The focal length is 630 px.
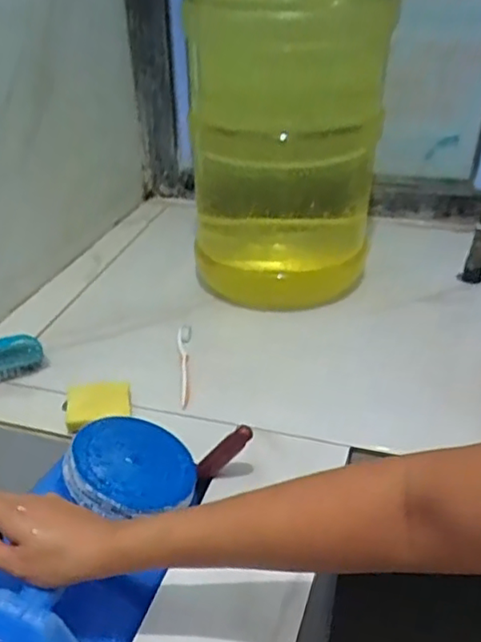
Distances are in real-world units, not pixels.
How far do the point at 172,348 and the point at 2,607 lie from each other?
1.634 ft

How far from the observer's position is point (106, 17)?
3.493 ft

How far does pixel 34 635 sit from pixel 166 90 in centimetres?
95.2

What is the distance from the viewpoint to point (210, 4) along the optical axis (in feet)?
2.759

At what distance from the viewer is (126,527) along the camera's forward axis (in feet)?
1.390

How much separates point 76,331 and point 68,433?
0.239 metres

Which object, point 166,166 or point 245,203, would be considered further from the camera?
point 166,166

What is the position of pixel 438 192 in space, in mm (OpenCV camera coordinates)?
(359, -218, 1250)

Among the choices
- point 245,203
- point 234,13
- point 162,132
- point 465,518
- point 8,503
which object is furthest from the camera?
point 162,132

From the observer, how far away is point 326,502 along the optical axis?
379mm

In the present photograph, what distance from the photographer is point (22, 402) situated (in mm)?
757

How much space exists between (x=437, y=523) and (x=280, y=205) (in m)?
0.729

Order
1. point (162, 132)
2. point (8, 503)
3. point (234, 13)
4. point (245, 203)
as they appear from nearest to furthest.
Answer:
1. point (8, 503)
2. point (234, 13)
3. point (245, 203)
4. point (162, 132)

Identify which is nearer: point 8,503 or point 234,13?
point 8,503

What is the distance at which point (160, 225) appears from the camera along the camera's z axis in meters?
1.138

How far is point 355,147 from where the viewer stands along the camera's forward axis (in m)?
0.877

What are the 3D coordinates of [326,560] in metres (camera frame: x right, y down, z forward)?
(0.056, 0.155, 0.386)

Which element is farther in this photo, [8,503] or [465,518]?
[8,503]

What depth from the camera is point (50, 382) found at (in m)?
0.780

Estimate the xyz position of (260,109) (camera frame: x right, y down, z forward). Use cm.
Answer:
(2.7, -29.8, 103.2)

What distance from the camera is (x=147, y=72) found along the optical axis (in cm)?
114.4

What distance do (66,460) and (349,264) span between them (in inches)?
21.50

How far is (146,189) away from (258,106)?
33.0cm
